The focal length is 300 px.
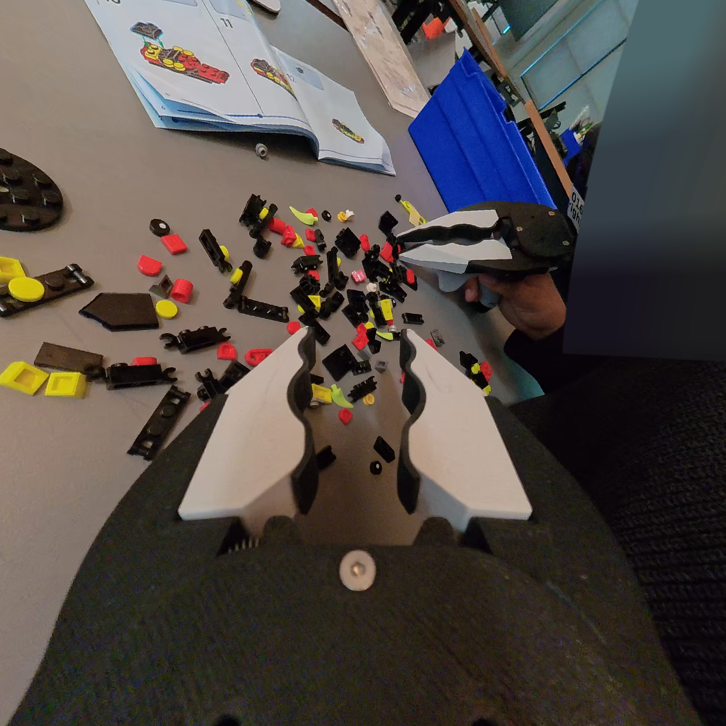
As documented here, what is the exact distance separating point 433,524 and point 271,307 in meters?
0.140

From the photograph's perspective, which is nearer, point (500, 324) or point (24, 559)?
point (24, 559)

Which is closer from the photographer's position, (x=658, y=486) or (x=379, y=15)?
(x=658, y=486)

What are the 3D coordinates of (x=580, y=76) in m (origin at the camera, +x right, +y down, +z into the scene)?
(3.389, -4.475, 4.752)

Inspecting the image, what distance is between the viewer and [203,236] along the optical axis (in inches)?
6.12

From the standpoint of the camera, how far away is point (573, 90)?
15.889 feet

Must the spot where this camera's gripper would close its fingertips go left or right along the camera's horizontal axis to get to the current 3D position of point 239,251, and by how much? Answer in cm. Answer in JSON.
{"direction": "left", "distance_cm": 7.0}

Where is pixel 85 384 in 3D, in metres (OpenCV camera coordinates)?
(-0.098, 0.008, 0.108)

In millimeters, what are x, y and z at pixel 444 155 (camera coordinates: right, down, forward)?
(113, -287, 422)

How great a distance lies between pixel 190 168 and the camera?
168mm

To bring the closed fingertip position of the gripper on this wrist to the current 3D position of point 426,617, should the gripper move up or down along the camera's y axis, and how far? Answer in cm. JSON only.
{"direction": "down", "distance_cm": 5.2}

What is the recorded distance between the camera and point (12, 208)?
10.8cm

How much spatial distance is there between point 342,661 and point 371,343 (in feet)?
0.615

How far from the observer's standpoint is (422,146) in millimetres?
437

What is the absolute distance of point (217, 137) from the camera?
18.8cm

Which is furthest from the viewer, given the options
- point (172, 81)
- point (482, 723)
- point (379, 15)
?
point (379, 15)

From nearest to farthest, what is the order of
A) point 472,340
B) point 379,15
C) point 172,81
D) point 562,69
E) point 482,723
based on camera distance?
point 482,723
point 172,81
point 472,340
point 379,15
point 562,69

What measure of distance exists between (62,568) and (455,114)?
0.532 meters

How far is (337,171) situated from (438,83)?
319.1cm

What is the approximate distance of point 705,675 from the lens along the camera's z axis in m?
0.137

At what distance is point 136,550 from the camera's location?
56 millimetres

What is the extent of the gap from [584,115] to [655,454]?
263.0 centimetres

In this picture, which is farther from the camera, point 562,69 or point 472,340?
point 562,69

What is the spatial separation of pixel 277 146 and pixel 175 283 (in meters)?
0.154

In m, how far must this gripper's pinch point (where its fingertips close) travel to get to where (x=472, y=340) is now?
0.238

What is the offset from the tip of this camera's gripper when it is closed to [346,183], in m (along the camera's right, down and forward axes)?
(-0.015, -0.148, 0.124)

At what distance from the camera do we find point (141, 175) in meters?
0.148
